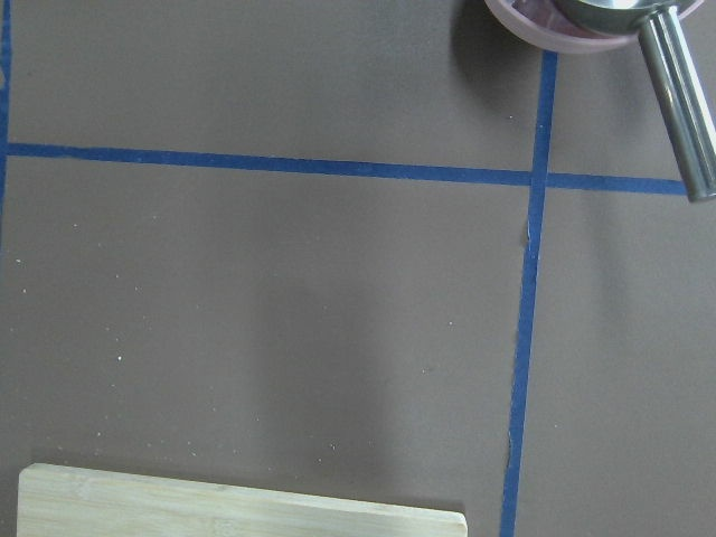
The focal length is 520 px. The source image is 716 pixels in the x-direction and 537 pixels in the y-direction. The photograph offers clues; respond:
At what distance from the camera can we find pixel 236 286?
0.38 meters

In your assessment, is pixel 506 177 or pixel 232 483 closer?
pixel 506 177

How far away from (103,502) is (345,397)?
0.20 meters

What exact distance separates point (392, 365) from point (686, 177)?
0.705ft

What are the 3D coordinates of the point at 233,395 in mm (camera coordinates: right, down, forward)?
(-94, 96, 385)

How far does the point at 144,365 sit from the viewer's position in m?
0.39

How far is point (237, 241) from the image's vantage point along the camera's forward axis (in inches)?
14.96

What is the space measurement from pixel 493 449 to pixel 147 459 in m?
0.26

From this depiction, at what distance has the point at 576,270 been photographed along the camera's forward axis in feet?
1.17

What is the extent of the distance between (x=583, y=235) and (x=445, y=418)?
0.525ft

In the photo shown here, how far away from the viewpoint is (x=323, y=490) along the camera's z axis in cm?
38.0

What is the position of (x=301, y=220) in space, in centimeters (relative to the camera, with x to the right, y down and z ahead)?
(-4.2, -3.3, 37.5)

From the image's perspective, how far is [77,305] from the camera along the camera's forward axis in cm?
39.5

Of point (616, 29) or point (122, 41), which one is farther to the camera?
point (122, 41)

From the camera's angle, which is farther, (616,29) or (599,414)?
(599,414)

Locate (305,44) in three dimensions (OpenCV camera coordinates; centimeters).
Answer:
(-3.8, -15.9, 36.9)

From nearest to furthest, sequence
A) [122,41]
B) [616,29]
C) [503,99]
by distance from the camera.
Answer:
[616,29] < [503,99] < [122,41]

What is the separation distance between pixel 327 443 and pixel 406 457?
0.191 ft

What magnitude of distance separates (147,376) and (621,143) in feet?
1.24

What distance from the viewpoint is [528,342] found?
1.185ft

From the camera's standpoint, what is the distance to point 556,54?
352mm

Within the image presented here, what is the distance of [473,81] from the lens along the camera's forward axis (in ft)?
1.18

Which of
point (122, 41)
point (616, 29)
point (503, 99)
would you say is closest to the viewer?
point (616, 29)
